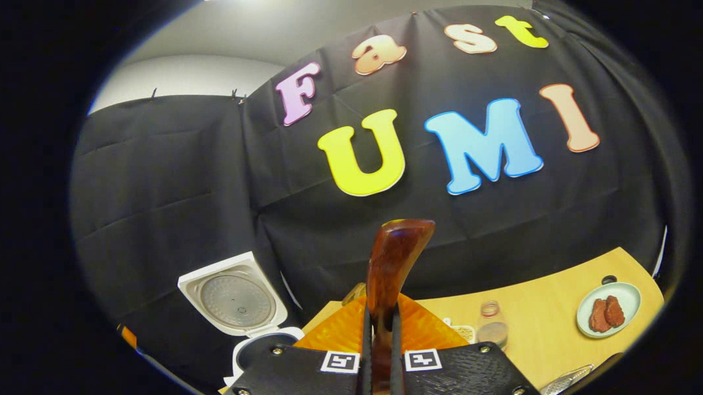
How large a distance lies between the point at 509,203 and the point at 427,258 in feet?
1.25

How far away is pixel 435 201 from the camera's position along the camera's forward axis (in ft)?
2.26

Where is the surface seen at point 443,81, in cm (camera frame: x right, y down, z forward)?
(31.8, -49.2, 61.1)

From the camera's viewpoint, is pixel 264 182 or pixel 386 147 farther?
pixel 264 182

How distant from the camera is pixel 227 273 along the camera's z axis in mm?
421

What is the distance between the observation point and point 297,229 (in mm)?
962

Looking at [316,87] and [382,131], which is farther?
[316,87]

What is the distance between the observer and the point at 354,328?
91mm

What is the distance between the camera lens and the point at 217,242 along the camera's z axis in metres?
1.00

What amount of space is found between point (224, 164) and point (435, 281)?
1.34 meters

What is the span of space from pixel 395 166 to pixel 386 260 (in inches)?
26.70

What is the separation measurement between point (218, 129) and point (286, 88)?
2.007 feet

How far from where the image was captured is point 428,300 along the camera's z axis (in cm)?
59.6

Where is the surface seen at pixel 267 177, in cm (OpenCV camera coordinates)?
(-43.4, -12.0, 102.5)

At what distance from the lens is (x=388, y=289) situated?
0.315ft

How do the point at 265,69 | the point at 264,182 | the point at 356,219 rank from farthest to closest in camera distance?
the point at 265,69 → the point at 264,182 → the point at 356,219

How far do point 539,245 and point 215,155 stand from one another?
1.70 meters

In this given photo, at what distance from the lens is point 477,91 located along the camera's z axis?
0.56 m

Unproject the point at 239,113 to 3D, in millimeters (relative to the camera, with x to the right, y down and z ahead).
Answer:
(-766, -636, 1159)

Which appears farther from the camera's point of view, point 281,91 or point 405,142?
point 281,91

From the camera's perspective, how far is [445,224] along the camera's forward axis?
0.68m

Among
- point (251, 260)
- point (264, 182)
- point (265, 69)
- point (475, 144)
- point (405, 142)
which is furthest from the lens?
point (265, 69)

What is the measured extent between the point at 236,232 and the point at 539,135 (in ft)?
5.04
